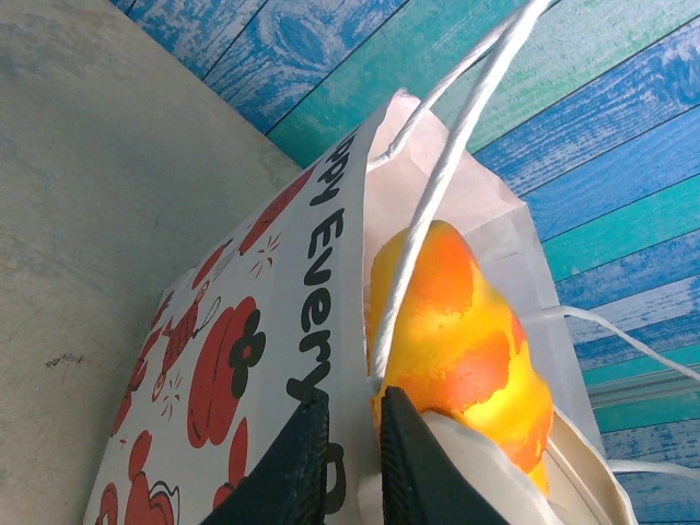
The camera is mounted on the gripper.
required lateral move for the paper bag near (258, 327): Left
depth to the paper bag near (258, 327): 5.9 inches
